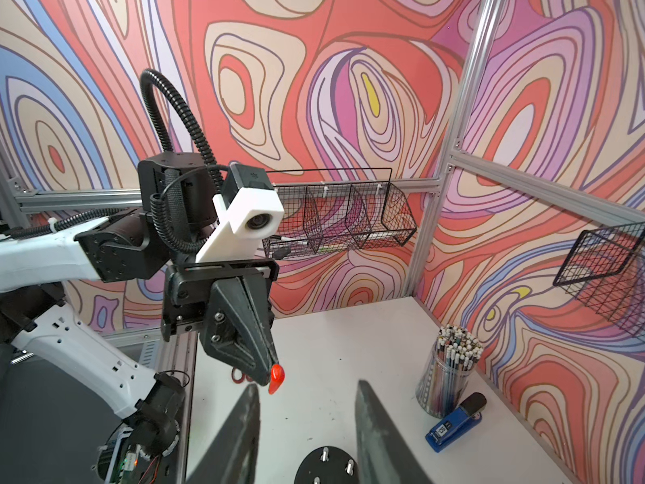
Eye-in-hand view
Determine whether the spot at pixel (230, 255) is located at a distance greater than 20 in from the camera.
Nope.
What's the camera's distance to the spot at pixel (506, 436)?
60.8 cm.
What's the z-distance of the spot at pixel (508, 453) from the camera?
57.9 cm.
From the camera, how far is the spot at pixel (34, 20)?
41.5 cm.
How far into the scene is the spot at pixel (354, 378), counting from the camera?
68.4 cm.
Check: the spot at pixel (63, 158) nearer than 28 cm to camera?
Nope.
